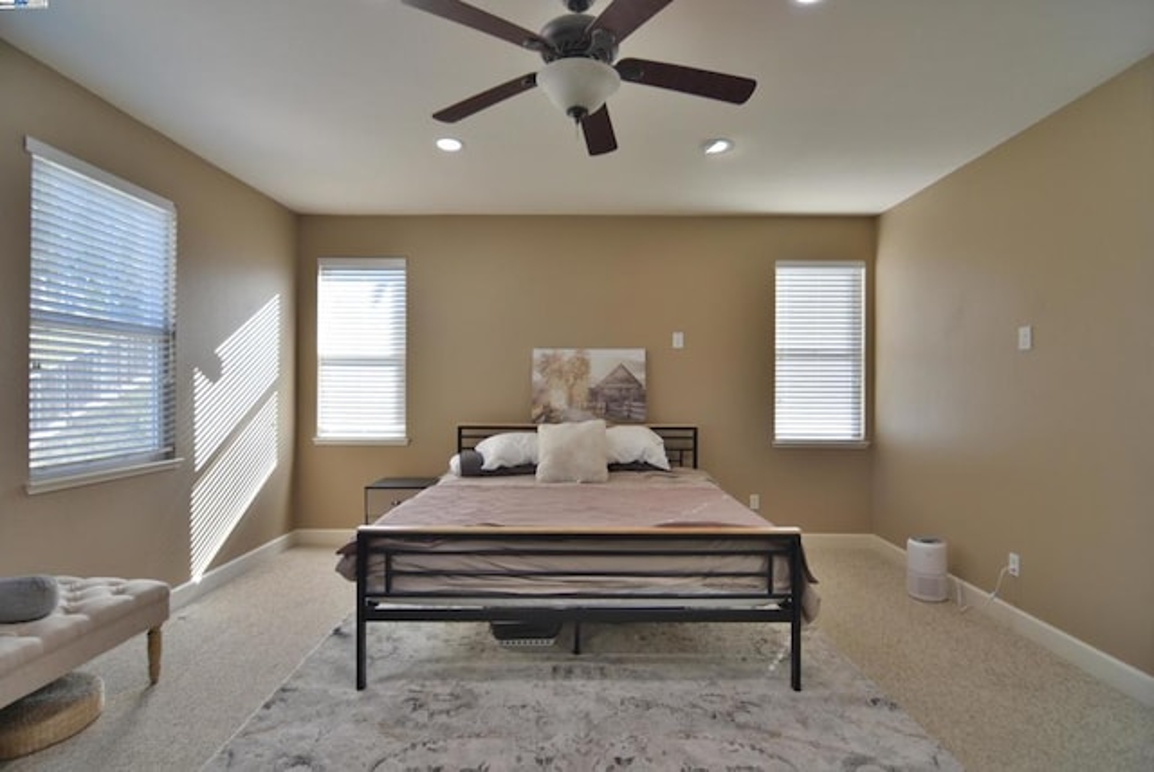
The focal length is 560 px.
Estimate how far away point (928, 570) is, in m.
3.297
